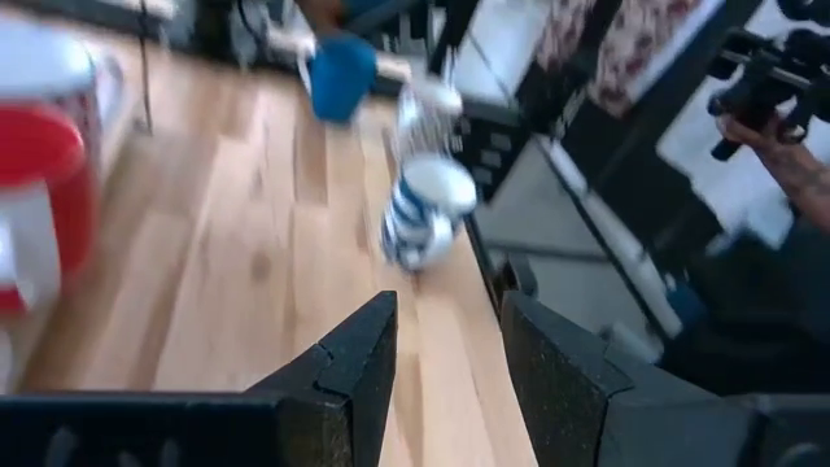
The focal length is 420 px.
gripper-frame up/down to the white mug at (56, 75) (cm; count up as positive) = 6.2
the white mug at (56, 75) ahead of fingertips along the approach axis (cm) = 19.4
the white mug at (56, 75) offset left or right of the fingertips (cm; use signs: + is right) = -24.7
